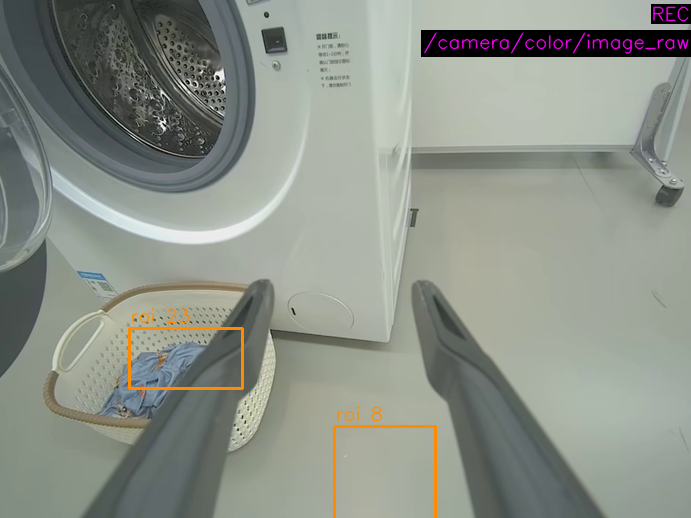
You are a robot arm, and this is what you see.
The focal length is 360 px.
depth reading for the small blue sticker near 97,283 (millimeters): 642
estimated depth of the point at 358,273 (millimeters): 495
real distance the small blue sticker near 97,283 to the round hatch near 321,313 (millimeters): 442
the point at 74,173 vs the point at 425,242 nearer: point at 74,173
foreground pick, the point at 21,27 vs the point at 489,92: point at 21,27
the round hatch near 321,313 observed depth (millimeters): 564
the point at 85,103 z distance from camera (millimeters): 505
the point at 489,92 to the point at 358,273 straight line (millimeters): 707
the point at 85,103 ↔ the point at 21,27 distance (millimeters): 111
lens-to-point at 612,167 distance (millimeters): 1004
